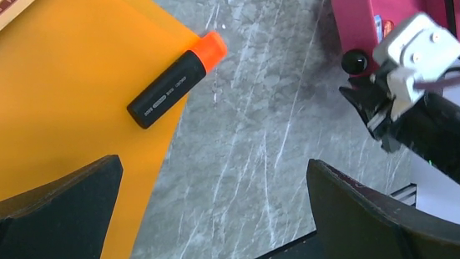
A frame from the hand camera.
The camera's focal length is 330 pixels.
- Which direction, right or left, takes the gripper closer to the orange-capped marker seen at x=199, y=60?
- left
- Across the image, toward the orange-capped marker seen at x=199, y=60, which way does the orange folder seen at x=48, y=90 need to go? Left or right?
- right
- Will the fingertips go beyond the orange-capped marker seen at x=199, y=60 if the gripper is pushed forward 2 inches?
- no
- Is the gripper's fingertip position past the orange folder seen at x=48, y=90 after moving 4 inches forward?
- yes
